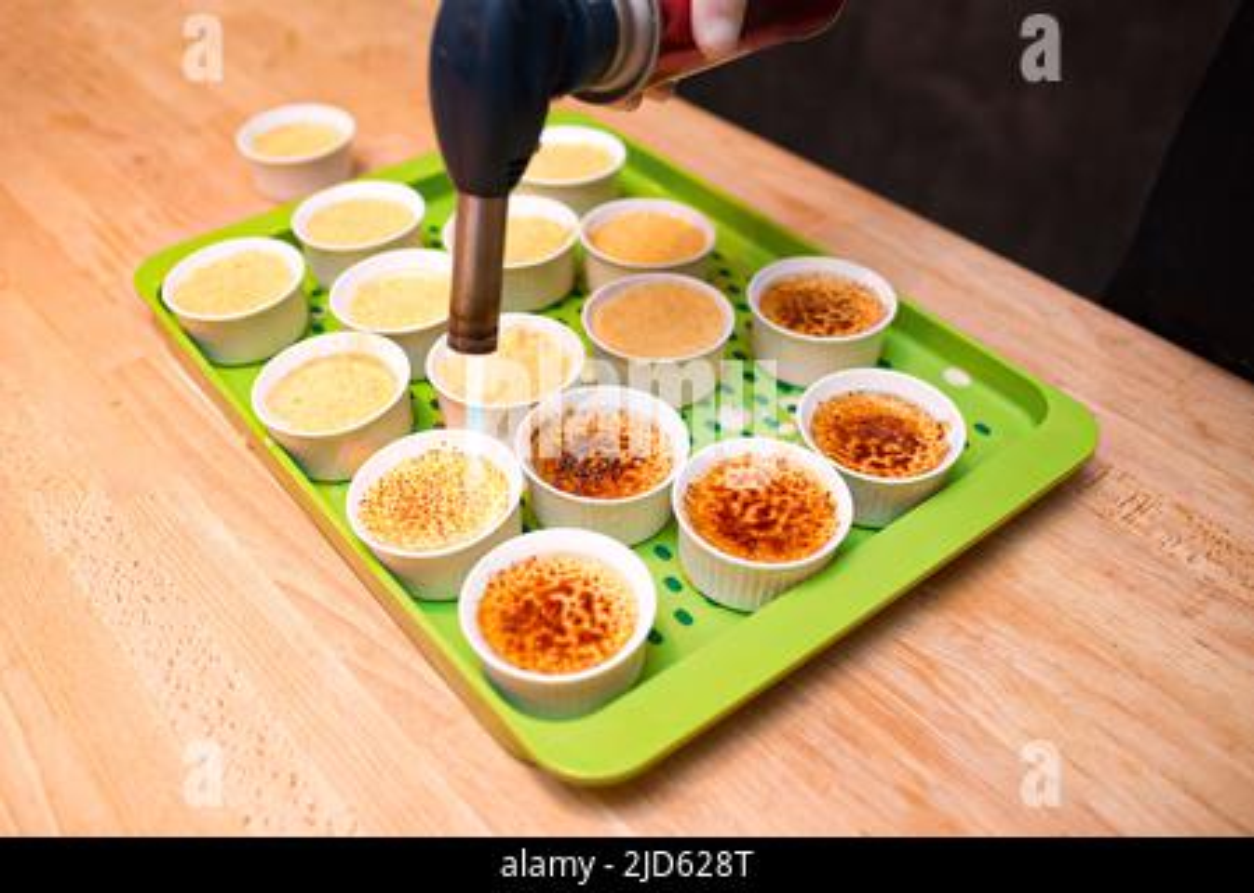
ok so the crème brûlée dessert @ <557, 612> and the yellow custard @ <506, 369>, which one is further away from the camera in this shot The yellow custard, it's more distant.
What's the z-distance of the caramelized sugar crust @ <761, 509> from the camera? It's roughly 79.2 centimeters from the lens.
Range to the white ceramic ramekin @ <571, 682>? About 69.8 centimeters.
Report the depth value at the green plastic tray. 76.5 centimeters from the camera.
